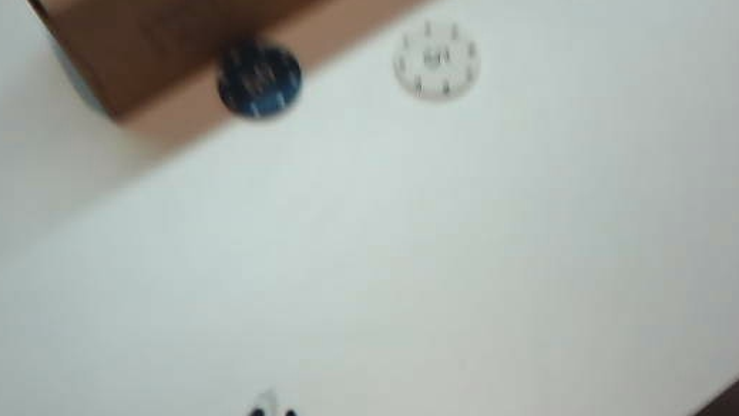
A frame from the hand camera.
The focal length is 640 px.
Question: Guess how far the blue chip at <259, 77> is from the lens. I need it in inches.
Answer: 11.4 inches

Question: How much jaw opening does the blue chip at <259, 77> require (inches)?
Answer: 1.5 inches

